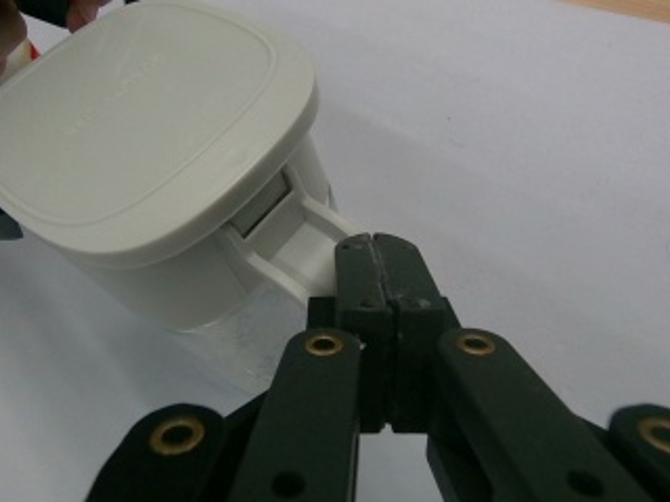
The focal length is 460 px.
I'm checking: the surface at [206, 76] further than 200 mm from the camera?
No.
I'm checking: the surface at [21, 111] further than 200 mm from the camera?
No.
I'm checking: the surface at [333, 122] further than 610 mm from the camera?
No.
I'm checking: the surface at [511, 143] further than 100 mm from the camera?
Yes.
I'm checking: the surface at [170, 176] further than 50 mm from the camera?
Yes.
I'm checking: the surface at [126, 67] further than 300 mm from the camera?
No.
